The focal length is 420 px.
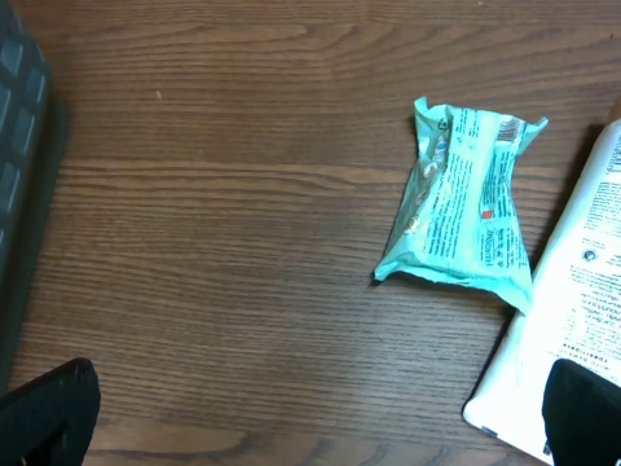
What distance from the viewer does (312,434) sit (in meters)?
0.217

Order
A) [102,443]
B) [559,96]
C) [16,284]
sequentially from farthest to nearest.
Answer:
[559,96]
[16,284]
[102,443]

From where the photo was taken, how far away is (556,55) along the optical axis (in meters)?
0.291

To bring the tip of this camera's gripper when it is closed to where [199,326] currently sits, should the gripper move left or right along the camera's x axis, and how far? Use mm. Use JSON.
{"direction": "left", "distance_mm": 64}

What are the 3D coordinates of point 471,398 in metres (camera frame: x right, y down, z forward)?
(0.084, 0.086, 0.217)

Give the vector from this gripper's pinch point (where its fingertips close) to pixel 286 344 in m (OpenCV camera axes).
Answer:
(-0.013, 0.028, 0.139)

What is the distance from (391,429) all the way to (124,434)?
14.2 centimetres

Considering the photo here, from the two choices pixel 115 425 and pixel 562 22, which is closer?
pixel 115 425

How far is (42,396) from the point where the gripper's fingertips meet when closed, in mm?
53

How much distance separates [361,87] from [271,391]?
0.207 metres

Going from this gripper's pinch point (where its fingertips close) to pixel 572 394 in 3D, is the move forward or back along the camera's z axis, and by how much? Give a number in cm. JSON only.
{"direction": "back", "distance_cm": 1.8}

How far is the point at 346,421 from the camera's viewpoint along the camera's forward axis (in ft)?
0.715

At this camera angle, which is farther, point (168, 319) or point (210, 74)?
point (210, 74)

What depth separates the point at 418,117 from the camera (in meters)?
0.264

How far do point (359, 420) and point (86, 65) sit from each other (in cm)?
31.7

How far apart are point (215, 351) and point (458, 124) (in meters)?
0.190

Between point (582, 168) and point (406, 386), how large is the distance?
6.83 inches

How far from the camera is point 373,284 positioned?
24.3 centimetres

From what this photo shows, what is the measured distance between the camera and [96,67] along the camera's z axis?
319 mm

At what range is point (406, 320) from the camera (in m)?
0.234

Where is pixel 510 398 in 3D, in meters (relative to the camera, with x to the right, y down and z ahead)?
(0.098, 0.081, 0.203)

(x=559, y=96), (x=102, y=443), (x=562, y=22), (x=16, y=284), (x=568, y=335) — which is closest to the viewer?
(x=568, y=335)

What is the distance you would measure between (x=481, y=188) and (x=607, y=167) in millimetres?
67

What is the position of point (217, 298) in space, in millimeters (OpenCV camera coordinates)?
(-54, 38, 247)

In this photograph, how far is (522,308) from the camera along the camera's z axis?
0.691 feet

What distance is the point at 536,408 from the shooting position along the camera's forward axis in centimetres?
8.8

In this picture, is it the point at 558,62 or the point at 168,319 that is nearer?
the point at 168,319
